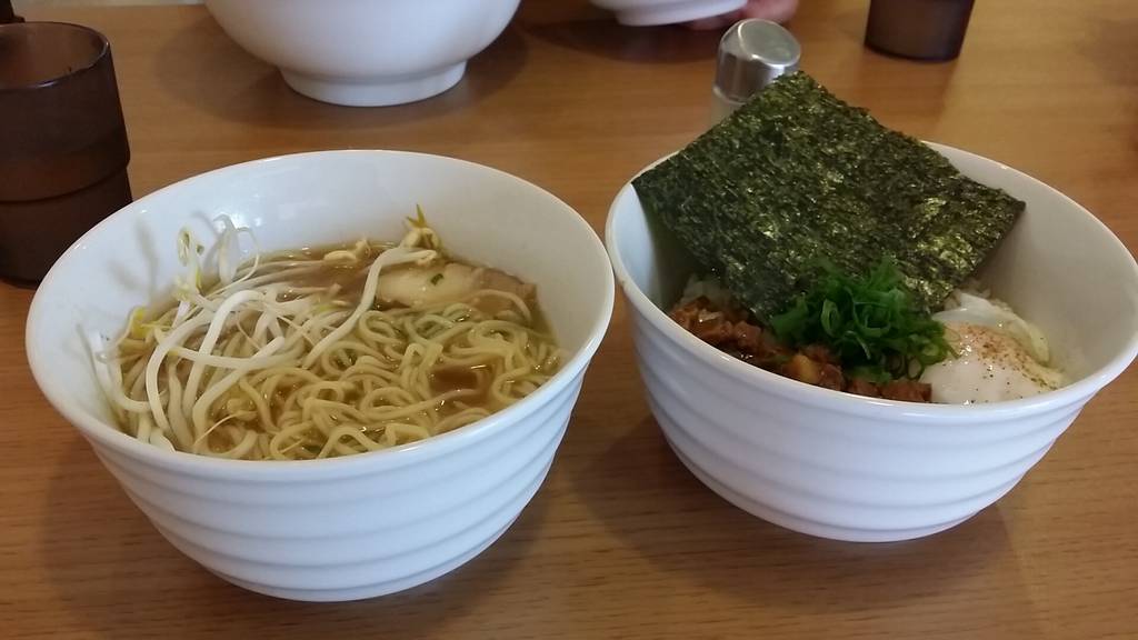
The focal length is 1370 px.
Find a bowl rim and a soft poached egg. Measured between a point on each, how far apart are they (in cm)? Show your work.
Bowl rim: pixel (325, 463), depth ≈ 34.8 cm
Soft poached egg: pixel (989, 355), depth ≈ 44.6 cm
Difference in the image plane ≈ 20.1 cm
Depth difference = 44.6 − 34.8 = 9.8 cm
Distance = √(difference in the image plane² + depth difference²) = √(20.1² + 9.8²) = 22.4 cm
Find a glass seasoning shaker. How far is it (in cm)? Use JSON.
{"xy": [750, 62], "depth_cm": 57.0}
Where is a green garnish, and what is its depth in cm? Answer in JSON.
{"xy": [866, 325], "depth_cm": 44.1}
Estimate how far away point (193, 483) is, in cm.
35.4
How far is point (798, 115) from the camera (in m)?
0.508
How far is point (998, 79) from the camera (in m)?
0.765
